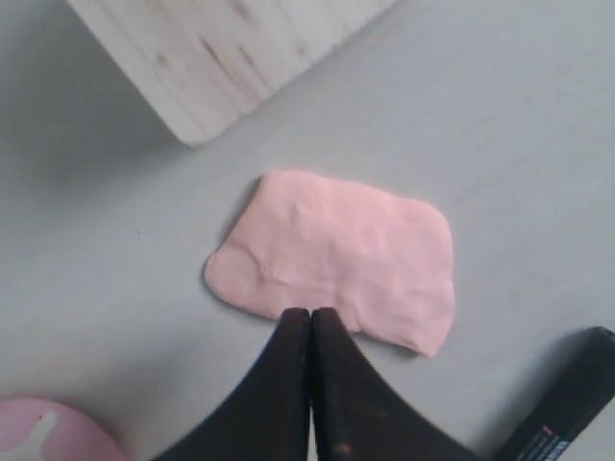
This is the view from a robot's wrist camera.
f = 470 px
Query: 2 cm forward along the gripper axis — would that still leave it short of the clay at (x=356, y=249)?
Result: Yep.
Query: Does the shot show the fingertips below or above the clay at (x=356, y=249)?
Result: Below.
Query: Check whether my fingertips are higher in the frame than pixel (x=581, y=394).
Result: Yep.
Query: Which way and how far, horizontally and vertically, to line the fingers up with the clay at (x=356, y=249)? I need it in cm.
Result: Right by 1.4 cm; up by 1.1 cm.
